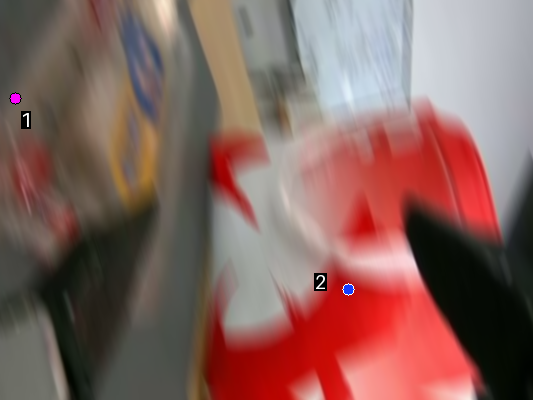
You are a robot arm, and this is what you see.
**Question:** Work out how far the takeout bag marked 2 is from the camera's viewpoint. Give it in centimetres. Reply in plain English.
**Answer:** That's 28 centimetres.

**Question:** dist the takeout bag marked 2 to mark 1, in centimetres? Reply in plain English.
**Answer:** Approximately 25 centimetres.

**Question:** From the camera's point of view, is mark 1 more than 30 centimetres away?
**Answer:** Nope.

